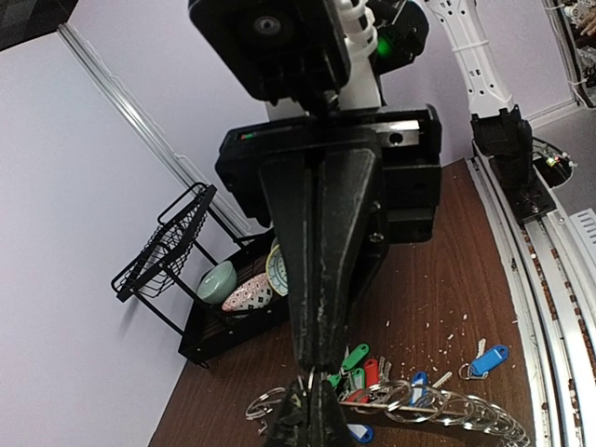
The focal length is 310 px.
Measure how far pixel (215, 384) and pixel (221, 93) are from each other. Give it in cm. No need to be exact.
67 cm
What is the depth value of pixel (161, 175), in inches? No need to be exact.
33 in
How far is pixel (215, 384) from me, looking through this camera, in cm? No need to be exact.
56 cm
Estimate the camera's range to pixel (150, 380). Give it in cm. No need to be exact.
60 cm
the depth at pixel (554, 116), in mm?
495 mm
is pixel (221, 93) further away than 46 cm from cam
Yes
